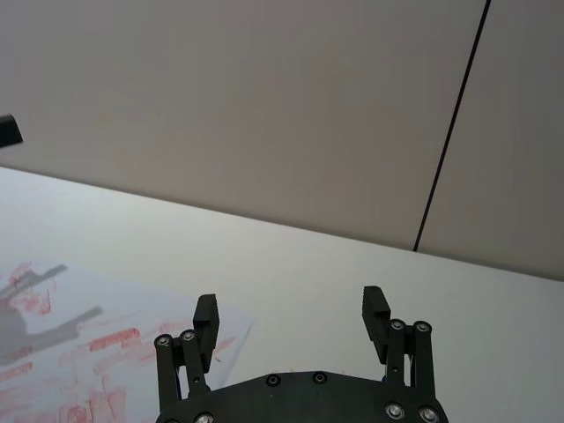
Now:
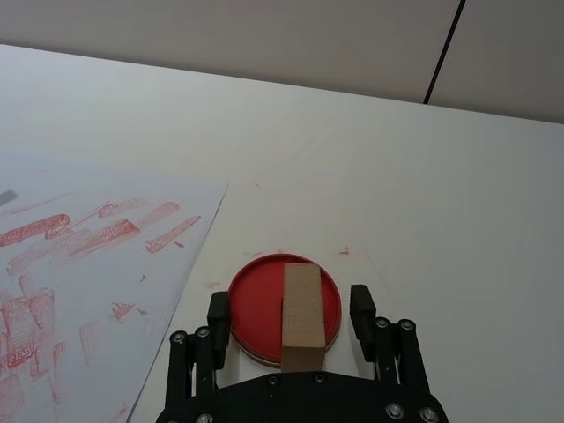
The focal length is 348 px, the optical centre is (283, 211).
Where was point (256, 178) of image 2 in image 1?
[278, 308]
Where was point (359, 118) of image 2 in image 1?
[361, 262]
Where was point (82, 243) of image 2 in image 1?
[147, 353]
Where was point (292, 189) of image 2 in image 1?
[305, 319]
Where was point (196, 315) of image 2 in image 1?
hidden
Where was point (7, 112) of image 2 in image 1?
[100, 243]
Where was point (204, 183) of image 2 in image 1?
[238, 310]
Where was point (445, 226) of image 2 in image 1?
hidden
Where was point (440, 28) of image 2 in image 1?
[419, 200]
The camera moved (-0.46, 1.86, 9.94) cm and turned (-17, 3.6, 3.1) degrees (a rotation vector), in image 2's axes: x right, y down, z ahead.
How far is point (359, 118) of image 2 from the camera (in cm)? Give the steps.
Same point in image 1: (361, 262)
Lens distortion: small
Corrected for the turn = (361, 262) rotated by (17, -3.6, -3.1) degrees = (338, 154)
Disparity in y = 154 - 118 = 36 px
Pixels from centre = 154 - 211 = -57 px
Depth = (focal length × move down - pixels from centre × move ahead) / disparity = (348 × 1.86 - (-57) × 9.94) / 36 = (647.28 - (-566.58)) / 36 = 1213.86 / 36 = 33.7 cm
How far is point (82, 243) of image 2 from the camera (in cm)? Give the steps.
Same point in image 1: (147, 353)
Lens distortion: small
Corrected for the turn = (147, 353) rotated by (17, -3.6, -3.1) degrees = (137, 252)
Disparity in x = 137 - 82 = 55 px
Pixels from centre = 137 - 283 = -146 px
Depth = (focal length × move right - pixels from centre × move ahead) / disparity = (348 × (-0.46) - (-146) × 9.94) / 55 = (-160.08 - (-1451.24)) / 55 = 1291.16 / 55 = 23.5 cm
